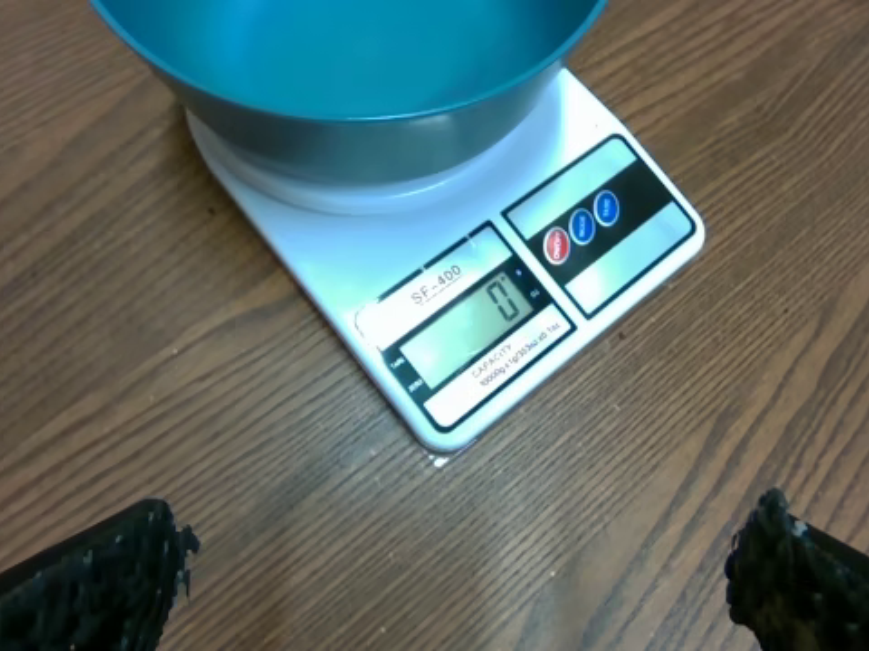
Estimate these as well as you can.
Is the display too wide for the fingers, given they open to 2 inches? no
Measured from the camera's view, what's the offset of the display near (493,308) from the round blue MODE button near (582,225) in left/right, up/down and forward/back? I need it in inches. left by 1.5, down by 1.4, back by 0.6
